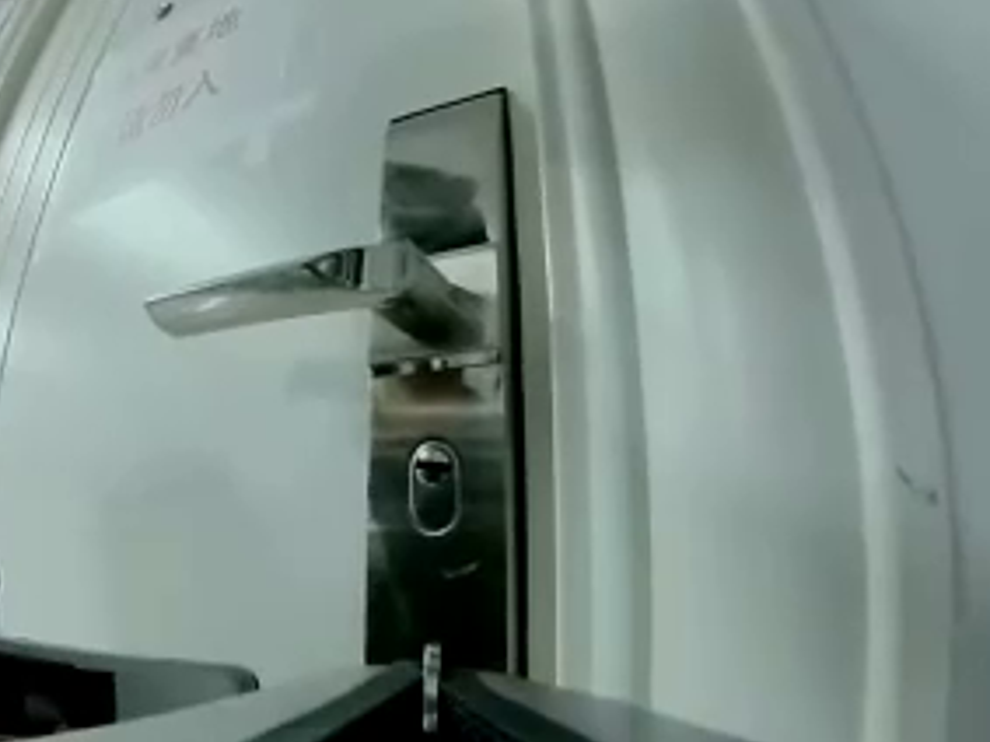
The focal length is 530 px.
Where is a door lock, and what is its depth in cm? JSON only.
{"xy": [435, 488], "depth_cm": 21.3}
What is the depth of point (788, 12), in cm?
15.3
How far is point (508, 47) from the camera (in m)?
0.263
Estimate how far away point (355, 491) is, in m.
0.244
